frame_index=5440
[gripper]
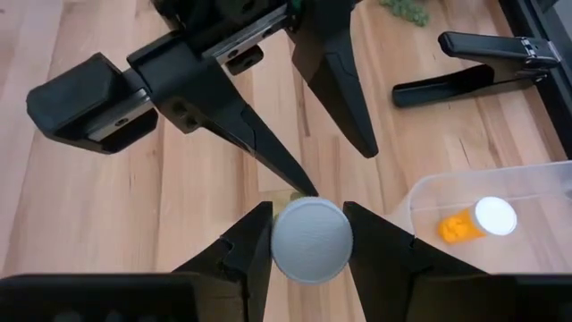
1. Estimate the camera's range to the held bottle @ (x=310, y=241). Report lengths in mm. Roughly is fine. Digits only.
86
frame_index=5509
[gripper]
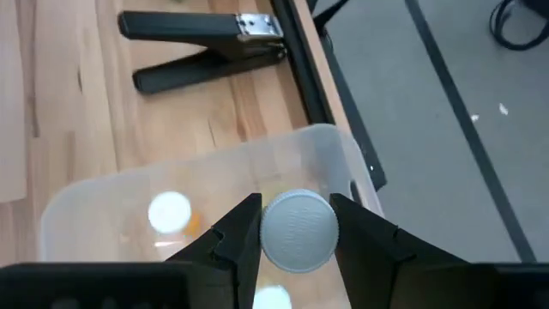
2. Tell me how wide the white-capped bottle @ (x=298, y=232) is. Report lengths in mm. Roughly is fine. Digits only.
25
